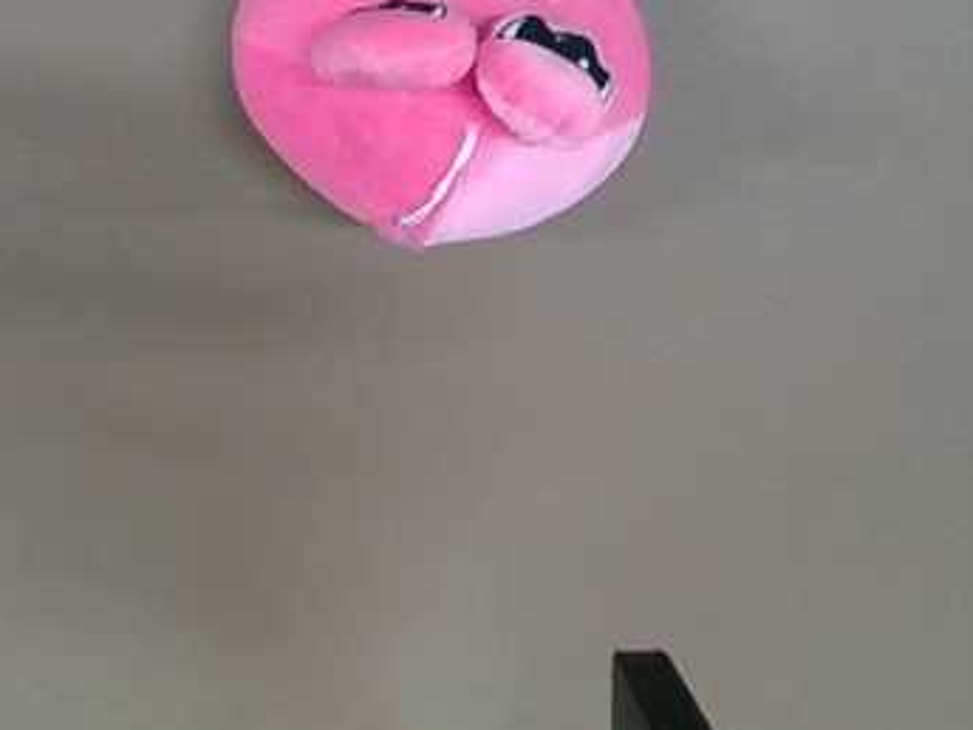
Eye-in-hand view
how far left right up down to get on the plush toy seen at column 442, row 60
Right by 4.2 cm and up by 11.0 cm.
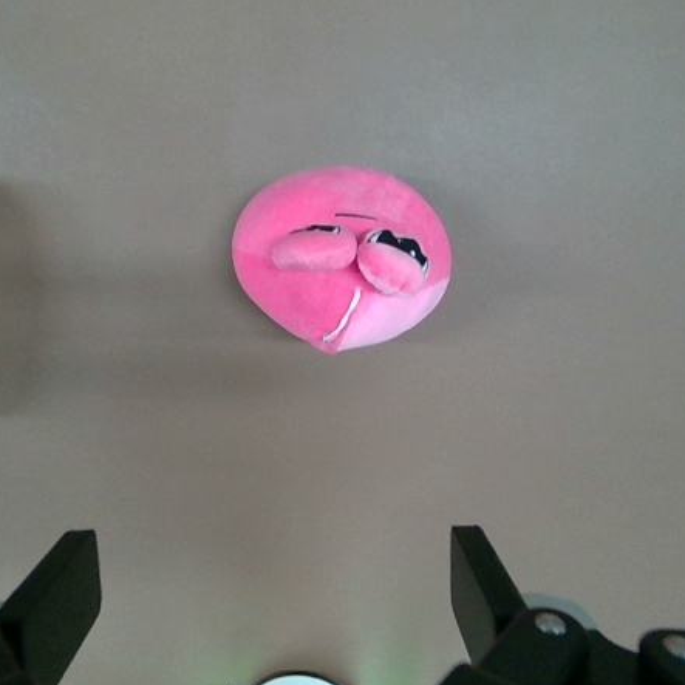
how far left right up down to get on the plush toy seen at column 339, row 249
Right by 3.1 cm and up by 7.9 cm.
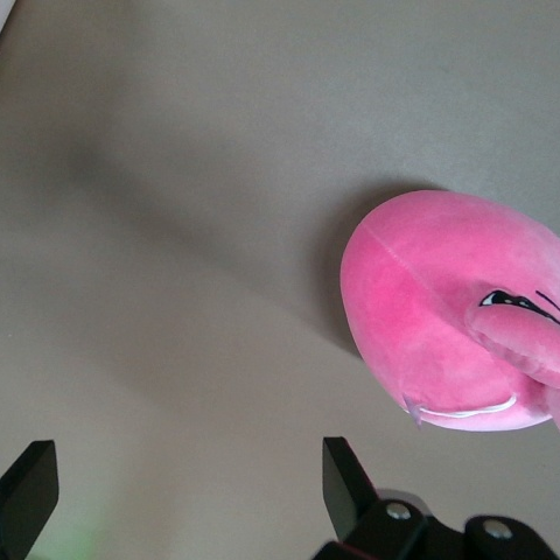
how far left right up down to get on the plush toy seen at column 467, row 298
Right by 15.4 cm and up by 3.9 cm.
